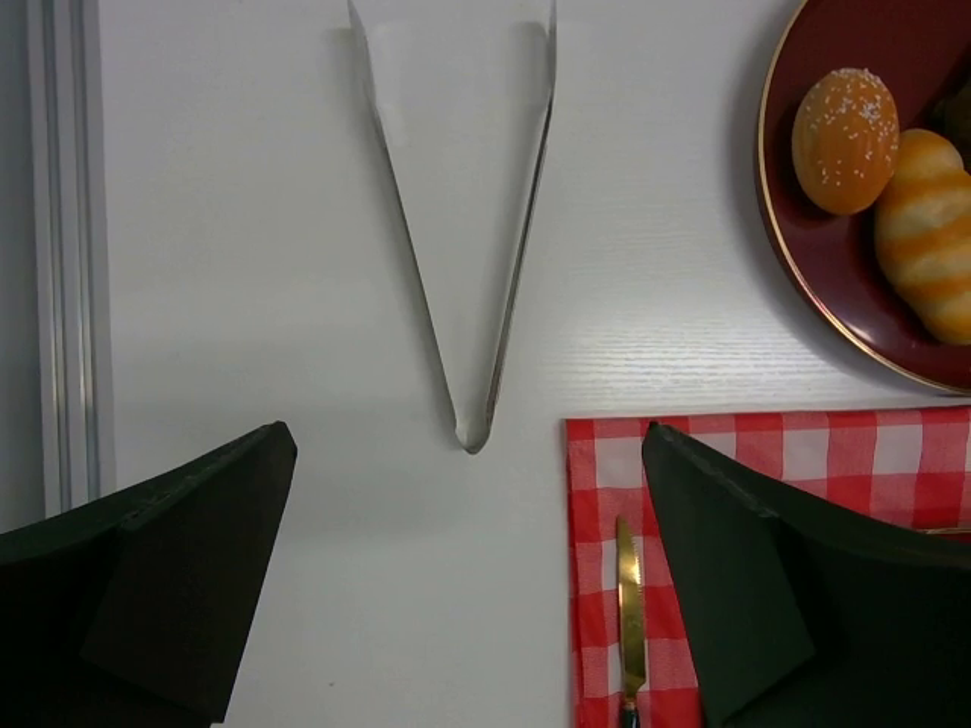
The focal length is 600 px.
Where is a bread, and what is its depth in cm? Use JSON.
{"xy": [847, 128], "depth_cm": 32.7}
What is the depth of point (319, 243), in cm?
36.6
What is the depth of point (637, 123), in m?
0.369
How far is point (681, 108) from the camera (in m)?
0.369
